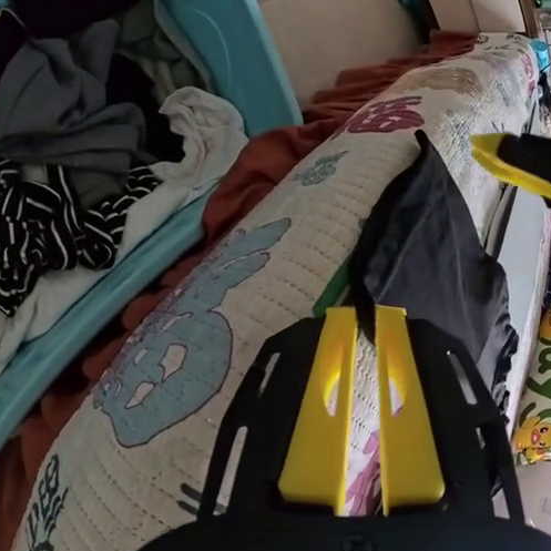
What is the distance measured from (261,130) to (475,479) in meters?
0.460

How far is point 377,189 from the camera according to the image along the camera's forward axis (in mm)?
220

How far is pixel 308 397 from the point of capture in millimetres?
81

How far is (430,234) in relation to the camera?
0.223m

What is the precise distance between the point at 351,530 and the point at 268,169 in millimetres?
326

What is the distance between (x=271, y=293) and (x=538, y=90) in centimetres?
127.6

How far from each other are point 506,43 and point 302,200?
3.643 ft

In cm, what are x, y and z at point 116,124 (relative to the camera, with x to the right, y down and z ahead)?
(-20.8, -18.5, 35.3)

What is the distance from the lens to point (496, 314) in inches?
12.53

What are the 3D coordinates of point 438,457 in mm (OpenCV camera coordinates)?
(35, 42, 56)

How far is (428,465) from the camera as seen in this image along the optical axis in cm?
5.5

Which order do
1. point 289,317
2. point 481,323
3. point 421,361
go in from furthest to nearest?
1. point 481,323
2. point 289,317
3. point 421,361

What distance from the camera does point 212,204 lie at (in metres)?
0.319

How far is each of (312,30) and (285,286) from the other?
91.5 centimetres

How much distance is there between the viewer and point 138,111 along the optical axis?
1.238 ft

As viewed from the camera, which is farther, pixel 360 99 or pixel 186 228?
pixel 360 99

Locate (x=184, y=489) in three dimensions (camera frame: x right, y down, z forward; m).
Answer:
(-0.049, 0.096, 0.125)

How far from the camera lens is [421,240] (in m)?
0.215

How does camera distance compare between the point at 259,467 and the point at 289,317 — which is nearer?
the point at 259,467

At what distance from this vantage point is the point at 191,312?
194 millimetres

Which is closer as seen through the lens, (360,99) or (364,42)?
(360,99)

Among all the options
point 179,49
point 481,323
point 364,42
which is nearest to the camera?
point 481,323

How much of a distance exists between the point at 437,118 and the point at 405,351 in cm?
31.6
